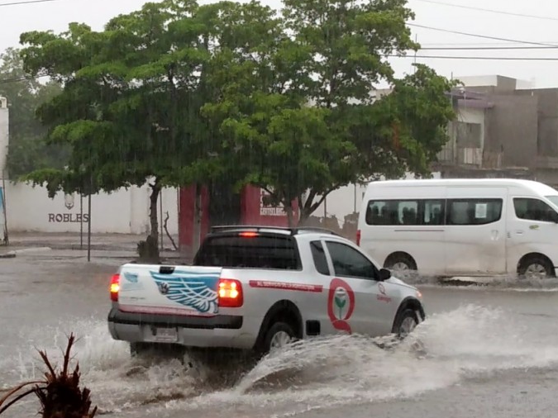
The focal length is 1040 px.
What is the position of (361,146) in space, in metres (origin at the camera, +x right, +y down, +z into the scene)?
(2.26, -1.71, 28.34)

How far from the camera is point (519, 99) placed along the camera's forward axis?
4893cm

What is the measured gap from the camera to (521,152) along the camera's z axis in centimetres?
4910

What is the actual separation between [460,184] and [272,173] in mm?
6520

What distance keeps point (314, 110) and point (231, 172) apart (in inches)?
116

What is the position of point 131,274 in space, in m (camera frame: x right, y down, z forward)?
(-1.45, 0.65, 10.17)

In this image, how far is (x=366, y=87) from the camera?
93.4 ft

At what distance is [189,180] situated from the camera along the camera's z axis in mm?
27438

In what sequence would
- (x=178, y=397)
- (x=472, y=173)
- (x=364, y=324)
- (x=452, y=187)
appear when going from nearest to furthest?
(x=178, y=397) < (x=364, y=324) < (x=452, y=187) < (x=472, y=173)

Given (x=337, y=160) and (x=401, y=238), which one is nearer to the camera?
(x=401, y=238)

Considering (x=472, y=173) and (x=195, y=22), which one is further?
(x=472, y=173)

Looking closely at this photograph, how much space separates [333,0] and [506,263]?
395 inches

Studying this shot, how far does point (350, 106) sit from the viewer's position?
28.2 meters

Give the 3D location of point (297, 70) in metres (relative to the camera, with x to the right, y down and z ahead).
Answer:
(0.49, -3.76, 28.12)

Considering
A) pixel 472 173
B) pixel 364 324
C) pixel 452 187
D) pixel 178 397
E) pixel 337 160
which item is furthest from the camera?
pixel 472 173

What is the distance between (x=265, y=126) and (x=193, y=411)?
18165 millimetres

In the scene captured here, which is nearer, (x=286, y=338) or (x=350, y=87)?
(x=286, y=338)

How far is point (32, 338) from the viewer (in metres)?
13.6

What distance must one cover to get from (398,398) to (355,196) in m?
34.7

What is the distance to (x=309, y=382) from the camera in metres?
10.3

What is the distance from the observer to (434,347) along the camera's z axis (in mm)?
12720

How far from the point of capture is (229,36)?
93.9 ft

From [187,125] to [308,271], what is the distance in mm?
17731
